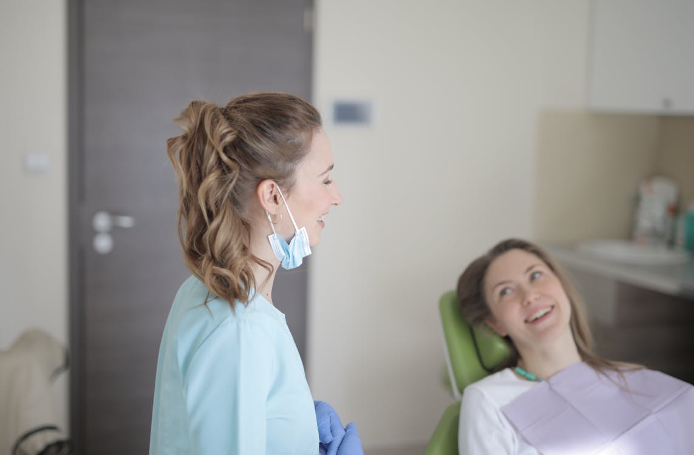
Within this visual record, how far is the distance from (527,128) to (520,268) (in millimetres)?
1361

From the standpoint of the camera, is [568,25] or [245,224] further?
[568,25]

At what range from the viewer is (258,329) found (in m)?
1.01

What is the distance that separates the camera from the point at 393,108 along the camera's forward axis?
8.98ft

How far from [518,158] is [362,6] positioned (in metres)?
0.93

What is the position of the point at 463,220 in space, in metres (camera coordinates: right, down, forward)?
(0.50, -0.03, 2.89)

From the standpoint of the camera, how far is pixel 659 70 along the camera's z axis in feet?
8.76

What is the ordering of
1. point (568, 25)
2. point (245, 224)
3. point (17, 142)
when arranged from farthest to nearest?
1. point (568, 25)
2. point (17, 142)
3. point (245, 224)

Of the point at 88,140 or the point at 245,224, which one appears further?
the point at 88,140

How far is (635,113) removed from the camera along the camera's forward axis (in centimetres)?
309

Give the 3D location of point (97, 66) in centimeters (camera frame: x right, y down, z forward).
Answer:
(-92, -59, 247)

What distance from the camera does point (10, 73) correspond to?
239 centimetres

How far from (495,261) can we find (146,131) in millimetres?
1459

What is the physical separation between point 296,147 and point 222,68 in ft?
5.18

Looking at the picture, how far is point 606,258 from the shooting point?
8.86 feet

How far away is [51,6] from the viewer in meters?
2.39

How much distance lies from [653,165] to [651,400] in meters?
1.84

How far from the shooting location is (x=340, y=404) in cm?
283

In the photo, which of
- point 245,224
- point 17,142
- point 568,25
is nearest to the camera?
point 245,224

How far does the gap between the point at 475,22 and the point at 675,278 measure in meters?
1.29

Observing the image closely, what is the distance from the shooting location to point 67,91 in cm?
245

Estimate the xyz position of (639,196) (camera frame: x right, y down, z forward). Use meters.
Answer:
(1.35, -0.14, 3.11)
